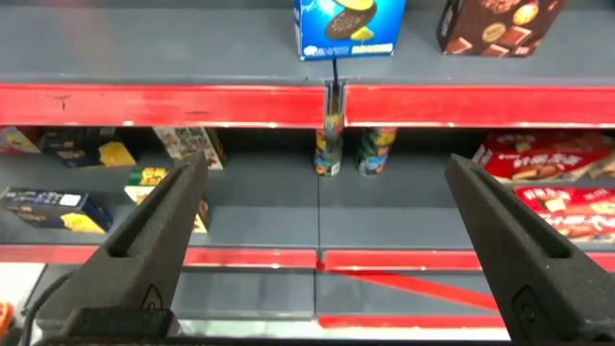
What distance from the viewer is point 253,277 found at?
93.2cm

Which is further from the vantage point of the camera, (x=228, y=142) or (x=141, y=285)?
(x=228, y=142)

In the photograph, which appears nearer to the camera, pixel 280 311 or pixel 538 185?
pixel 538 185

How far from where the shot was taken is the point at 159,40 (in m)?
0.35

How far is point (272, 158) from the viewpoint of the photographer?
29.01 inches

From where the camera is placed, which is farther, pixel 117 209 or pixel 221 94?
pixel 117 209

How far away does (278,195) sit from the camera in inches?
26.66

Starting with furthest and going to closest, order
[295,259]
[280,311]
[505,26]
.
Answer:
[280,311] → [295,259] → [505,26]

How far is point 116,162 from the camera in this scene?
72.4 centimetres

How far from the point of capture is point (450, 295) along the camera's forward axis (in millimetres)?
892

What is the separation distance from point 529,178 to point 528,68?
451 millimetres

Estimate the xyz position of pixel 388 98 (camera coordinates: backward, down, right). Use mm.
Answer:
(-318, -74, 78)

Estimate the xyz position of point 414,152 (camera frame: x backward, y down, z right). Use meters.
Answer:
(-0.740, -0.048, 0.242)

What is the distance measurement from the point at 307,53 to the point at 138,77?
6.60 inches

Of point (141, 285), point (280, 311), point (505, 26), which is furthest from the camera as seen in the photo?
point (280, 311)

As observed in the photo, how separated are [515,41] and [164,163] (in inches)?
26.81

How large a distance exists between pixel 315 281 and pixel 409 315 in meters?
0.27

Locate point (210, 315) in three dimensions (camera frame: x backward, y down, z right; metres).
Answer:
(-0.887, 0.402, -0.281)

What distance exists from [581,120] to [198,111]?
1.296 ft

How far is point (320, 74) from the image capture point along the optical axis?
1.014ft

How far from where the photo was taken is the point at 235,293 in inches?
35.76

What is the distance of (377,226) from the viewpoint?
634 mm

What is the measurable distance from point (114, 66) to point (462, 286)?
37.30 inches
